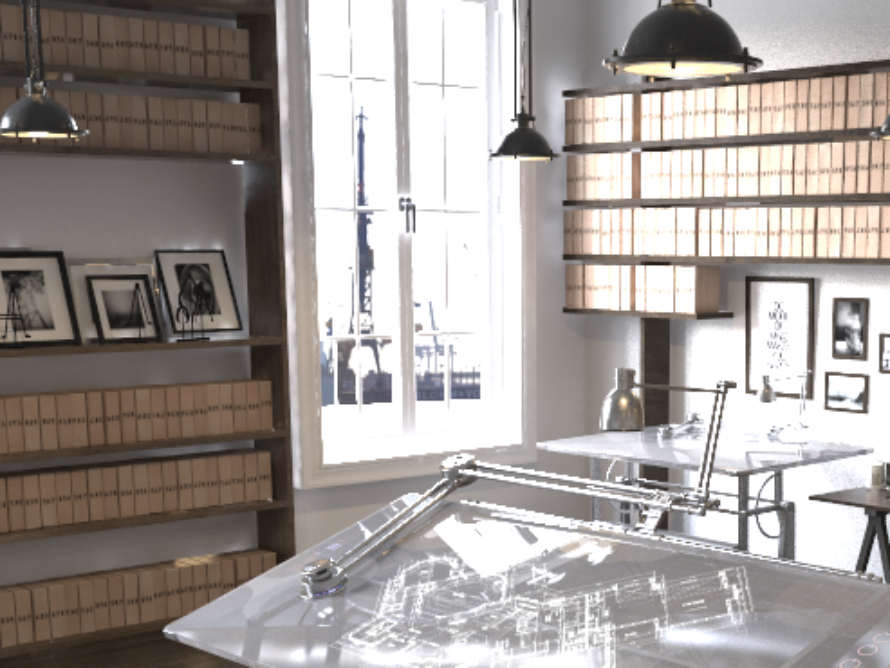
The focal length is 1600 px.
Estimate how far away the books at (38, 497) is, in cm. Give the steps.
Opposite edges: (37, 474), (41, 527)
Actual size ≈ 22.5 cm
Size in pixels = √((41 - 37)² + (527 - 474)²) = 53 px
Depth = focal length × actual size / size in pixels = 1600 × 22.5 / 53 = 679.2 cm
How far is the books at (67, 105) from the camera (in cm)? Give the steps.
Opposite edges: (62, 89), (68, 147)
Actual size ≈ 23.9 cm
Size in pixels = √((68 - 62)² + (147 - 89)²) = 58 px
Depth = focal length × actual size / size in pixels = 1600 × 23.9 / 58 = 659.3 cm
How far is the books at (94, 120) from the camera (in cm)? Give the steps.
Opposite edges: (93, 92), (96, 148)
Actual size ≈ 23.5 cm
Size in pixels = √((96 - 93)² + (148 - 92)²) = 56 px
Depth = focal length × actual size / size in pixels = 1600 × 23.5 / 56 = 671.4 cm
